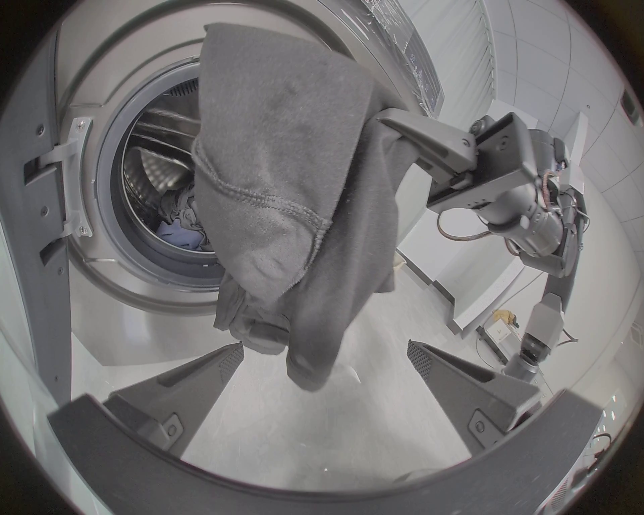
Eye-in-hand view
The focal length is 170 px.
the spot at [472, 264] vs the spot at [281, 262] nearer:
the spot at [281, 262]
the spot at [184, 252] vs the spot at [344, 283] nearer:
the spot at [344, 283]
the spot at [393, 162] vs the spot at [233, 398] nearer:
the spot at [393, 162]
the spot at [433, 162] distance from lens:
10.6 centimetres
3D dist the spot at [433, 162] to the spot at [393, 162]:
3.7 centimetres
